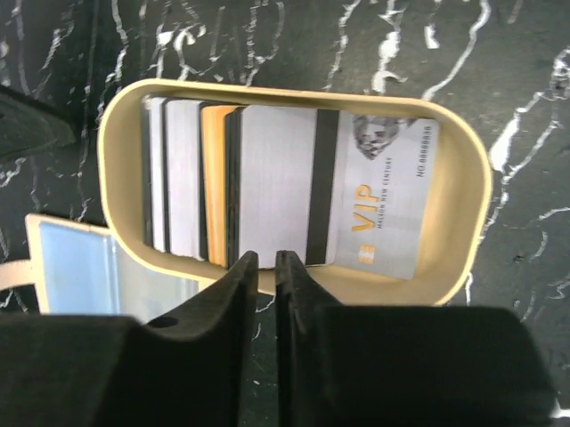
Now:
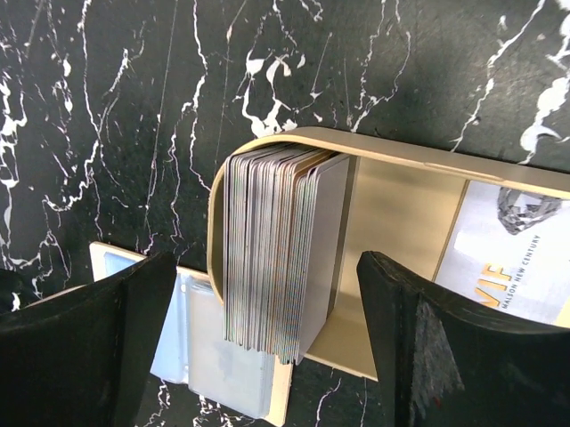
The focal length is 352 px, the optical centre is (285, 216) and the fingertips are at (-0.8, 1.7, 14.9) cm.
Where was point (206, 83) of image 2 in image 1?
[127, 55]
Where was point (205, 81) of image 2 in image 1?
[126, 53]
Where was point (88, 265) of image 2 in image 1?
[25, 240]
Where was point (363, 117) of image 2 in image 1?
[254, 75]
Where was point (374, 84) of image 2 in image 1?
[260, 46]
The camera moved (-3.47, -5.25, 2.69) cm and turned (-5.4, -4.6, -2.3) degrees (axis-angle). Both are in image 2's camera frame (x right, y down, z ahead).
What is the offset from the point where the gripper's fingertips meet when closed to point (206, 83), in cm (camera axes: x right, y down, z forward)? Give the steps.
In image 1: (127, 55)
Lens distortion: small
Corrected for the turn = (127, 55) rotated by (5.4, 4.6, 2.3) degrees = (160, 13)
Shift in y = 13 - 83 = -70 px
Pixels from centre = 13 - 216 = -203 px
Depth = (focal length * move down - pixels from centre * move ahead) / shift = (352 * (-5.25) - (-203) * 2.69) / (-70) = (-1848 - (-546.07)) / (-70) = -1301.93 / (-70) = 18.6 cm
Right of the camera = (x - centre x) * depth / focal length = (206 - 285) * 18.6 / 352 = -4.2 cm
Down from the camera = (y - centre y) * depth / focal length = (83 - 216) * 18.6 / 352 = -7.0 cm
From the fingertips = (right, down, depth) - fingertips = (-4.2, -7.0, 18.6) - (-0.8, 1.7, 14.9) = (-3.4, -8.7, 3.7) cm
If I closed now, would that point be between the fingertips? no
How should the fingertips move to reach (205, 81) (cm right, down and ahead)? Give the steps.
In image 1: (126, 53)
Lens distortion: small
Corrected for the turn = (126, 53) rotated by (5.4, 4.6, 2.3) degrees = (159, 11)
Shift in y = 11 - 81 = -70 px
Pixels from centre = 11 - 216 = -205 px
Depth = (focal length * move down - pixels from centre * move ahead) / shift = (352 * (-5.25) - (-205) * 2.69) / (-70) = (-1848 - (-551.45)) / (-70) = -1296.55 / (-70) = 18.5 cm
Right of the camera = (x - centre x) * depth / focal length = (205 - 285) * 18.5 / 352 = -4.2 cm
Down from the camera = (y - centre y) * depth / focal length = (81 - 216) * 18.5 / 352 = -7.1 cm
From the fingertips = (right, down, depth) - fingertips = (-4.2, -7.1, 18.5) - (-0.8, 1.7, 14.9) = (-3.4, -8.8, 3.6) cm
If I closed now, would that point be between the fingertips? no
